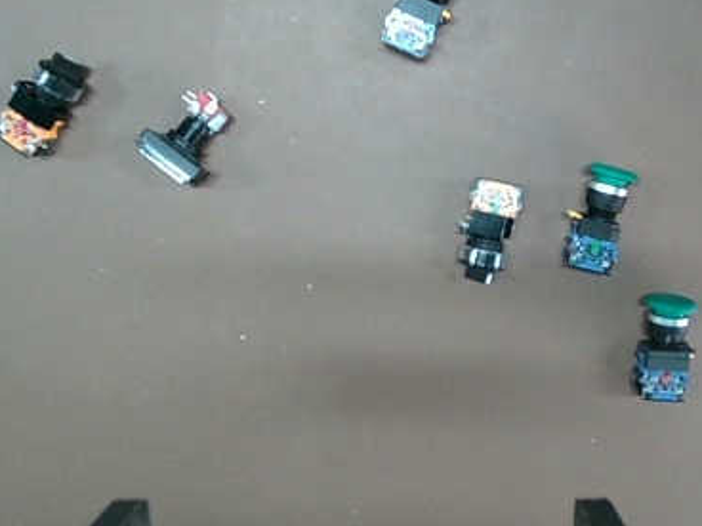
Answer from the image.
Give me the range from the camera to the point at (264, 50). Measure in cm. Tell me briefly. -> Close to 55.0 cm.
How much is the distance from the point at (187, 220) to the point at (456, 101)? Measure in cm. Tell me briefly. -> Close to 22.4 cm.
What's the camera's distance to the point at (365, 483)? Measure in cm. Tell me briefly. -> Around 59.9 cm.
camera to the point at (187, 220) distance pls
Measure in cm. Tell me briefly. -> Somewhere near 57.7 cm.
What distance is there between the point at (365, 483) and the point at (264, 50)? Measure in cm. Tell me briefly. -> About 34.7 cm apart.
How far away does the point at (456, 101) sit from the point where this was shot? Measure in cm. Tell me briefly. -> 54.2 cm, roughly.
